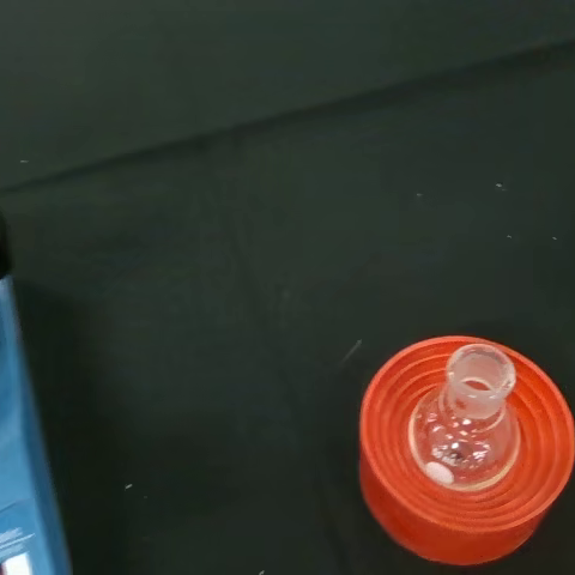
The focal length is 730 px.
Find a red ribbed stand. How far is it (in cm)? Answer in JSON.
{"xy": [459, 527], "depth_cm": 30.4}
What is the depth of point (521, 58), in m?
0.559
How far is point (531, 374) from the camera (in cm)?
34.6
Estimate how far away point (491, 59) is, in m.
0.560
